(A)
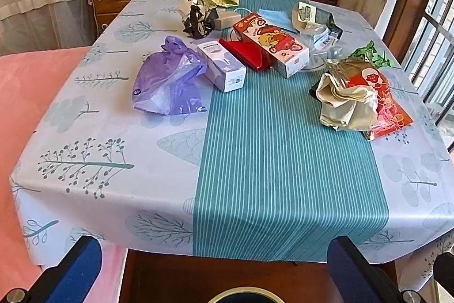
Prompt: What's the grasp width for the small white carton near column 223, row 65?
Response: My estimate is 2.0in.

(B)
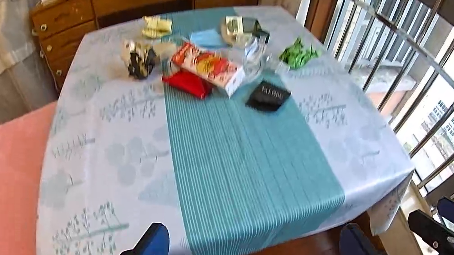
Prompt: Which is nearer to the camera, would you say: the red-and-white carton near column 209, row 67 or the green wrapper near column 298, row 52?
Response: The closer one is the red-and-white carton.

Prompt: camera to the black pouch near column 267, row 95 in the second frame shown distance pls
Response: Close to 16.4in.

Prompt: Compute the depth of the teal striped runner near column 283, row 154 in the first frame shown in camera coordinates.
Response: 12.4in from the camera.

